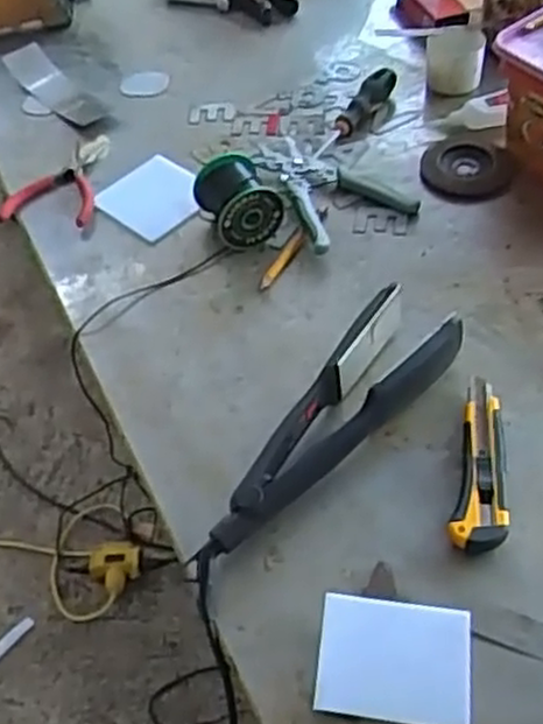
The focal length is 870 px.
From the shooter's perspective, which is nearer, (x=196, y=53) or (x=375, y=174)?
(x=375, y=174)

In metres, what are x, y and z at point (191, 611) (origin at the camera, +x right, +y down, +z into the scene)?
(-0.132, 0.414, 1.442)

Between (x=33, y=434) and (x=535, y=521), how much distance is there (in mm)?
1266

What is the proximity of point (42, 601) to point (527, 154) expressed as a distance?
1.06m

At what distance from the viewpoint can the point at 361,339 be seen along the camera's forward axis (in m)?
0.73

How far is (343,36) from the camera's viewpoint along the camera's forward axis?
1.15m

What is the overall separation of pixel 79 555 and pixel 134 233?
0.78 meters

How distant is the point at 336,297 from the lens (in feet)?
2.71

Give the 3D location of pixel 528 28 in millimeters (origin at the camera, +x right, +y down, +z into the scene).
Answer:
(268, -348, 899)

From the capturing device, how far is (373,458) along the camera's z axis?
2.329 ft

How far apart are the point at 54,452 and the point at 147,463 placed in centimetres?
103.6

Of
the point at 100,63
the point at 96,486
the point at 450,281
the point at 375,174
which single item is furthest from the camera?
the point at 96,486

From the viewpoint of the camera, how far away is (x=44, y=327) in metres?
1.87

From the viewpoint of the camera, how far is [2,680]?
139.7 centimetres

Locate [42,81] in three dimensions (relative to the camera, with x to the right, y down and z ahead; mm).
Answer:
(-283, -347, 1076)

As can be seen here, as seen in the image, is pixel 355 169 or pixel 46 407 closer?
pixel 355 169

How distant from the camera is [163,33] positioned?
3.970 feet

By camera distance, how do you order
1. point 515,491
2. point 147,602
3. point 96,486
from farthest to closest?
point 96,486 > point 147,602 > point 515,491

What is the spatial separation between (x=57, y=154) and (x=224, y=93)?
0.22 metres

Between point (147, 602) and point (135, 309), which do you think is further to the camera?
point (147, 602)

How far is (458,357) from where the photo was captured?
76.2 centimetres

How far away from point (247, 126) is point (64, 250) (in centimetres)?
28.1

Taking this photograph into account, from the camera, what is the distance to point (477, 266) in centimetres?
85.1
